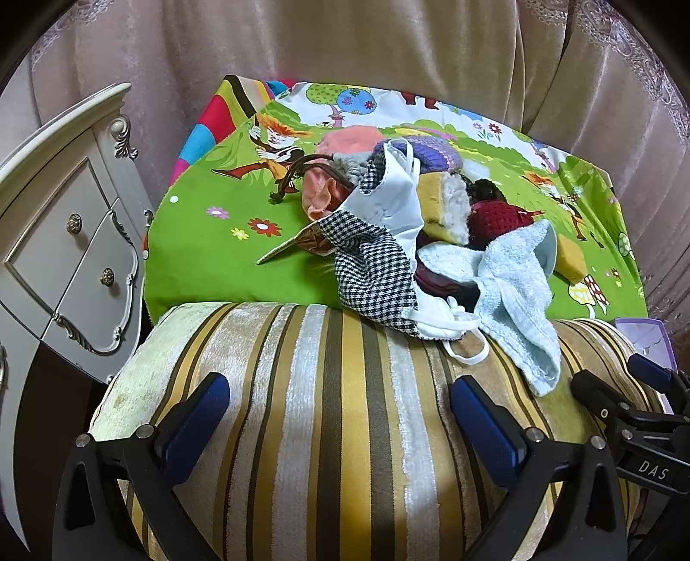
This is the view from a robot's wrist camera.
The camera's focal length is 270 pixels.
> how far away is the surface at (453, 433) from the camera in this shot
8.9 centimeters.
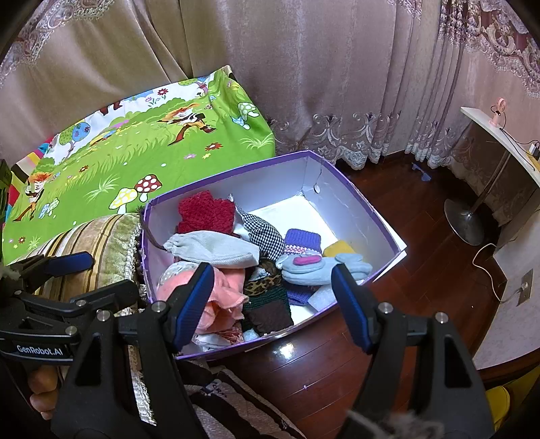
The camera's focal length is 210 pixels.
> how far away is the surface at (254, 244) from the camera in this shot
29.6 centimeters.
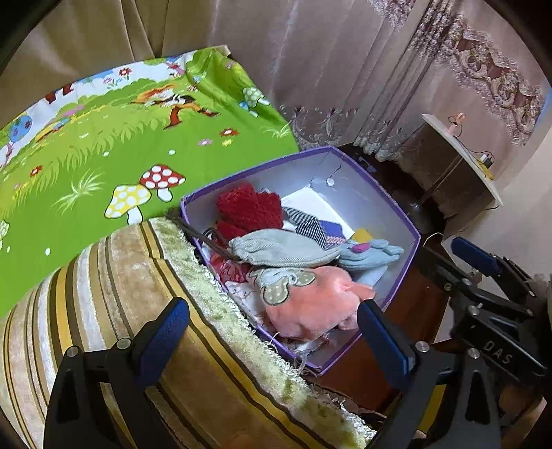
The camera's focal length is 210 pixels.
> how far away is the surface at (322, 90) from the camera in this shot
77.1 centimeters.
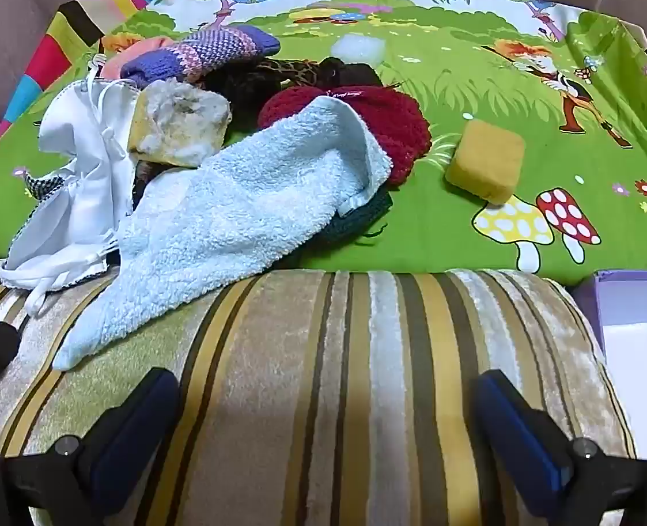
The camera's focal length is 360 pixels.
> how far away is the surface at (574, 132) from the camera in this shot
29.2 centimeters.
